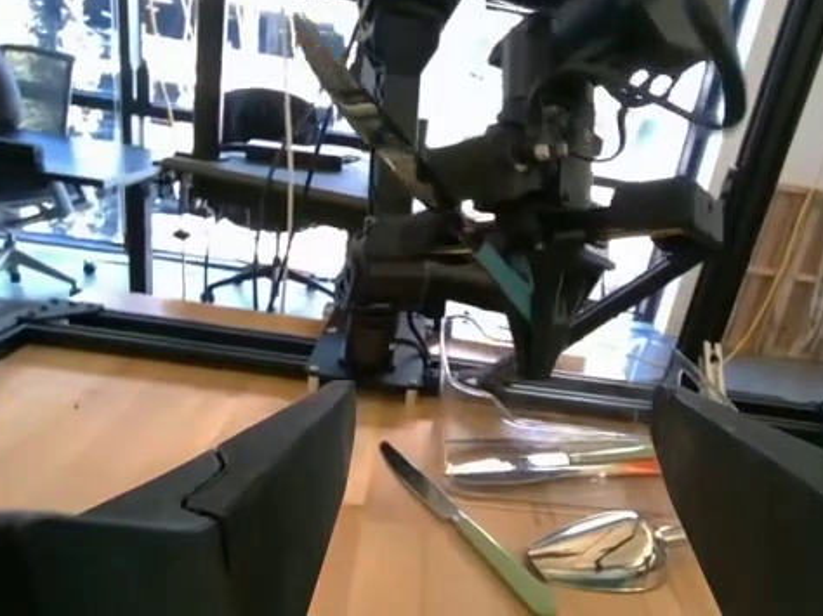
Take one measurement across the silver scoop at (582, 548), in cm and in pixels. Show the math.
Actual span: about 10.6 cm
Endpoints: (532, 546), (666, 554)
Span in pixels = sqrt((666 - 532)^2 + (554 - 546)^2) = 134 px
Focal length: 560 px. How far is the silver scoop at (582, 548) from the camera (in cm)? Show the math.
Depth = focal length * actual span / span in pixels = 560 * 10.6 / 134 = 44.3 cm
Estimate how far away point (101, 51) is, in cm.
293.5
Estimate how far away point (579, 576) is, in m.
0.413
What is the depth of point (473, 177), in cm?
31.2
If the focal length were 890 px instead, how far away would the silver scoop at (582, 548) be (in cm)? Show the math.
Depth = focal length * actual span / span in pixels = 890 * 10.6 / 134 = 70.4 cm
